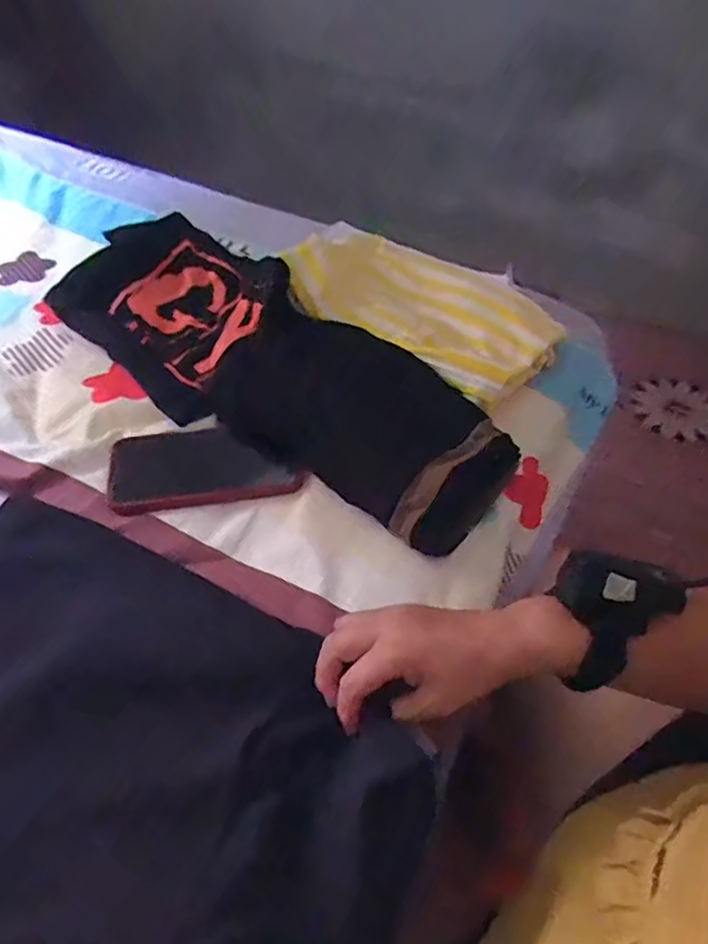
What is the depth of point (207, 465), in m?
0.52
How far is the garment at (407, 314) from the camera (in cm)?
59.3
